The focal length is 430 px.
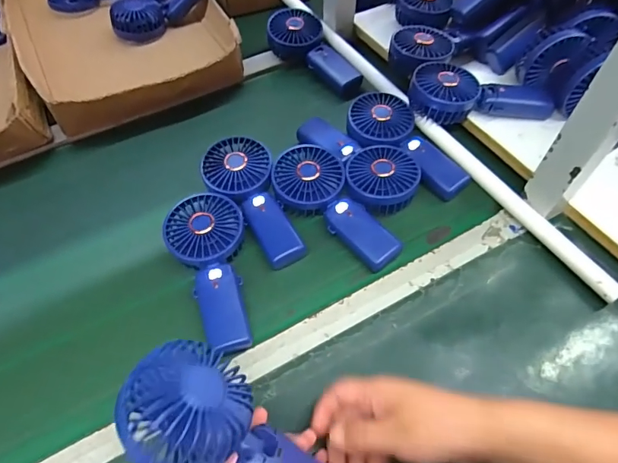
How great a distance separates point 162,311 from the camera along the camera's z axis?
0.457 metres

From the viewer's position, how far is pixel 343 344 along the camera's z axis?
0.424 meters

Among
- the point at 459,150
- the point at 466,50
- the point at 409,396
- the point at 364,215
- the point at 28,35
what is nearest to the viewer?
the point at 409,396

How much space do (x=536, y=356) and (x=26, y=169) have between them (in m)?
0.651

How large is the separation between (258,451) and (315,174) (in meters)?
0.314

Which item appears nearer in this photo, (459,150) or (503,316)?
(503,316)

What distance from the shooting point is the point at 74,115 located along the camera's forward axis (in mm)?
572

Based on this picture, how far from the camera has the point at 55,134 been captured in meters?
0.606

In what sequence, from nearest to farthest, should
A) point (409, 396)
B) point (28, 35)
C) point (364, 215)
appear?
point (409, 396) < point (364, 215) < point (28, 35)

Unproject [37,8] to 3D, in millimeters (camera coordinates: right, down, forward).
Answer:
(-493, -405, 767)

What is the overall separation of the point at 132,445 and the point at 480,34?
0.648m

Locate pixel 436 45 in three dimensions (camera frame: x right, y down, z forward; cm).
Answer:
(17.5, -25.5, 59.4)

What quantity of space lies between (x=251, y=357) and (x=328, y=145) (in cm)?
28.0

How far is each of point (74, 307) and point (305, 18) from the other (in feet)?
1.714

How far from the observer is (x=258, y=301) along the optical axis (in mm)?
469

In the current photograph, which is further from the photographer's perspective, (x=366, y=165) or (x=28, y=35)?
(x=28, y=35)

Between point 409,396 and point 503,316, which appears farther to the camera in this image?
point 503,316

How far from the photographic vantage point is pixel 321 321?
446mm

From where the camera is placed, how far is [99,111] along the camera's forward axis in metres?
0.582

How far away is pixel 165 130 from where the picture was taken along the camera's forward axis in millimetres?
648

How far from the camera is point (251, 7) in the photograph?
0.755 meters

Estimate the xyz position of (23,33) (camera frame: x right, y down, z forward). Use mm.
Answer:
(-490, -341, 725)

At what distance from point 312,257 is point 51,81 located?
507 millimetres
